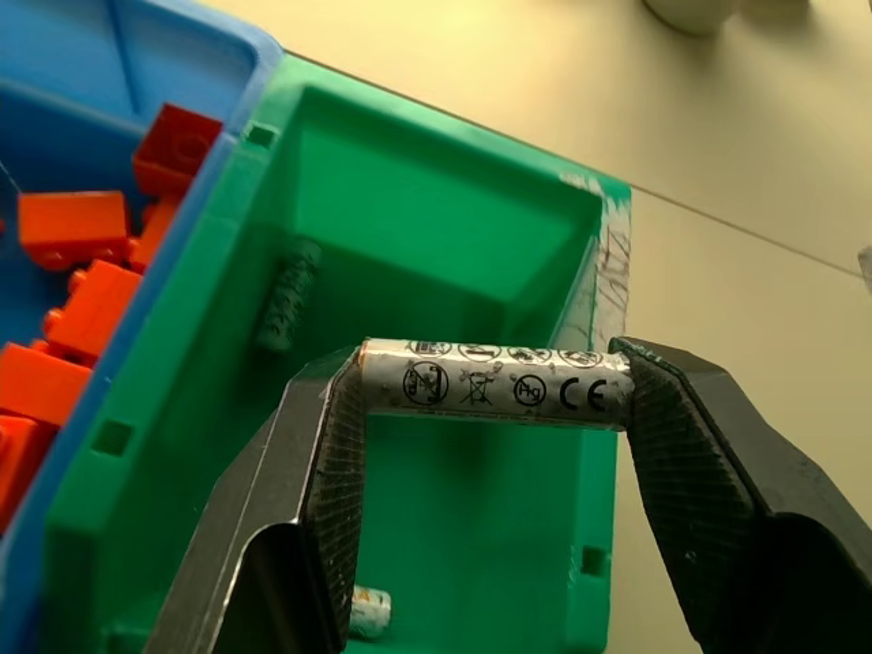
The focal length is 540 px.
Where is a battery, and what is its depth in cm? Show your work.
Position in the image: (465, 380)
Edges: (363, 374), (630, 392)
Apparent size = sqrt((630 - 363)^2 + (392 - 374)^2) = 268 px
Actual size ≈ 4.5 cm
Distance from the camera = focal length * actual size / apparent size = 540 * 4.5 / 268 = 9.1 cm
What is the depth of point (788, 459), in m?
0.062
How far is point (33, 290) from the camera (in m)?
0.181
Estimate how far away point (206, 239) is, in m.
0.130
